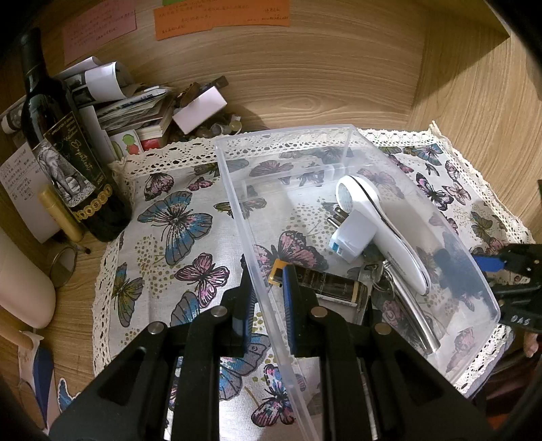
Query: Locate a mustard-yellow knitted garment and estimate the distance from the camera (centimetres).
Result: I can't tell, because I don't see any mustard-yellow knitted garment.
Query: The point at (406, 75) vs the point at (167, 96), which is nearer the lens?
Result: The point at (167, 96).
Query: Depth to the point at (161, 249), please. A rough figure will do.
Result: 19 centimetres.
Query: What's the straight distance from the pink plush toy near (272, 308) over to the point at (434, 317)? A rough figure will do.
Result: I don't see any pink plush toy in this image.
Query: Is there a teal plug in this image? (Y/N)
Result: N.
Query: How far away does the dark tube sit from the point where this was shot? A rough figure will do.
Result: 16 centimetres.
